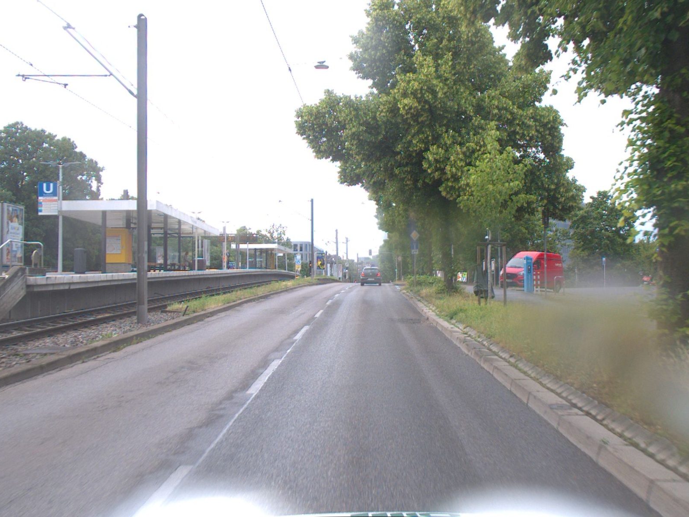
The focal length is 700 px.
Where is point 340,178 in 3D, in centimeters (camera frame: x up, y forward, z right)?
(365, 3325, -19)

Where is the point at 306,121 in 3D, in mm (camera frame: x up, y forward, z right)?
(5339, 28557, -1534)

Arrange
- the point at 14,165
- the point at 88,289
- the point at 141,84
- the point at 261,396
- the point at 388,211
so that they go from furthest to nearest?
the point at 14,165 → the point at 388,211 → the point at 88,289 → the point at 141,84 → the point at 261,396

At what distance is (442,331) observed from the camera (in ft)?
52.4

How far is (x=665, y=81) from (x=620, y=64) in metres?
0.74

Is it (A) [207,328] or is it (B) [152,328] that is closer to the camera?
(B) [152,328]

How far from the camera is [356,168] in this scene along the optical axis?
32989mm

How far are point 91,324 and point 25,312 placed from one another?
4338 mm

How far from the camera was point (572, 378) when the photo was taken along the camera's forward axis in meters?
7.83

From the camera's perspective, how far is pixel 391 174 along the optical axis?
96.9 feet

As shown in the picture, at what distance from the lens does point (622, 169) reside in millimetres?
8240

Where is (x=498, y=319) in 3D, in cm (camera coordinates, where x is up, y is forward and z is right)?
(-124, 1467, 328)

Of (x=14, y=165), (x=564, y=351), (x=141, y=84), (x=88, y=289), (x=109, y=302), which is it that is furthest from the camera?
(x=14, y=165)

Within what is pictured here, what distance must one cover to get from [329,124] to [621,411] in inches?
897

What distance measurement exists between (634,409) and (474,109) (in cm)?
2196

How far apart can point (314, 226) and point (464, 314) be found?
162 ft

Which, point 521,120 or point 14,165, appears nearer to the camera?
point 521,120

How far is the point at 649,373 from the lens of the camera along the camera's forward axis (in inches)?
288

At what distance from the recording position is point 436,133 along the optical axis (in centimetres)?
2624

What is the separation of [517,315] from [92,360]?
8441mm

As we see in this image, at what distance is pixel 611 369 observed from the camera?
7735 millimetres

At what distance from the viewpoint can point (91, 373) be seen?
999 centimetres

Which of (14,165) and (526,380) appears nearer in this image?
(526,380)
